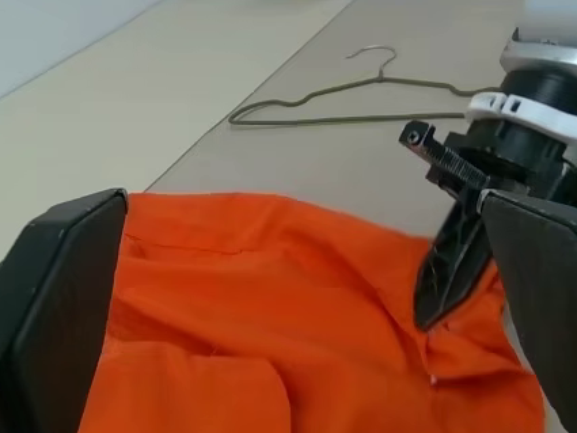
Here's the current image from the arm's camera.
Where along the depth axis is point (299, 186), counting from the camera? Round it.
=> Roughly 16 inches.
Please compare point (538, 334) and point (156, 429) and say which is nearer to the camera.
=> Point (538, 334).
How far does the camera sit from point (213, 10)? Round it.
=> Roughly 33 inches.
Does point (464, 414) appear closer to the camera than point (300, 160) in this picture? (Y/N)
=> Y.
How far off is point (204, 209) from whoever took this picture? Round it.
=> Roughly 16 inches.
